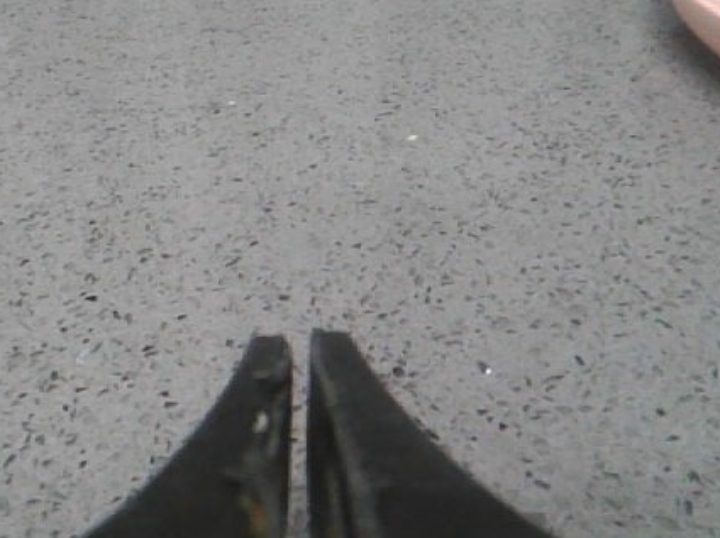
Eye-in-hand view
So how far away from us is the point at (449, 236) in this picture? Roughly is fine.

219 millimeters

What's the camera's distance to the point at (585, 224)? Roughly is fine.

223 millimeters

what is distance of the point at (673, 208) to the camera
Roughly is fine.

229 millimeters

Please give distance of the point at (666, 498) from the point at (449, 236). Roughly is fine.

83 millimeters

